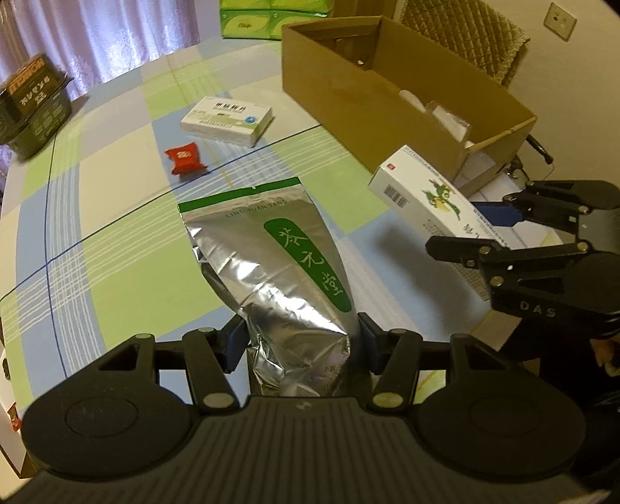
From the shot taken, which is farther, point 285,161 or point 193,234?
point 285,161

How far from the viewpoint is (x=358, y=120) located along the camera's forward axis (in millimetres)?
323

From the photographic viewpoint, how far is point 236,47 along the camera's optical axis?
538 mm

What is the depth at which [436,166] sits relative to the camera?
0.254 metres

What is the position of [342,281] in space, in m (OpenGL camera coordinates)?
(0.018, -0.015, -0.133)

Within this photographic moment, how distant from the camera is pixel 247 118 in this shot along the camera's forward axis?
0.372 m

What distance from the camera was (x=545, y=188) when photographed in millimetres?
152

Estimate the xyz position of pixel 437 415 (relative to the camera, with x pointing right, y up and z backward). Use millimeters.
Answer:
(29, -37, -51)

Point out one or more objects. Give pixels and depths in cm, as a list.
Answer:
- table (116,252): 29.5 cm

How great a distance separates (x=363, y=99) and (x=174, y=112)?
12.54 inches

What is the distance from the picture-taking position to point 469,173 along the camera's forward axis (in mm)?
259

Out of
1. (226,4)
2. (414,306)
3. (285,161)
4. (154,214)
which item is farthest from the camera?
(226,4)

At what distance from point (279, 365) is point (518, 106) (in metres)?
0.432

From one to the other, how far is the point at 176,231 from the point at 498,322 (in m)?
0.390

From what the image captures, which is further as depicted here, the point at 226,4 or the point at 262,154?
the point at 226,4

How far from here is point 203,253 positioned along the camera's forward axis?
0.129 m

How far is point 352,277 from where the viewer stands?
29.6 cm

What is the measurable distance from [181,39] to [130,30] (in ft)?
0.965
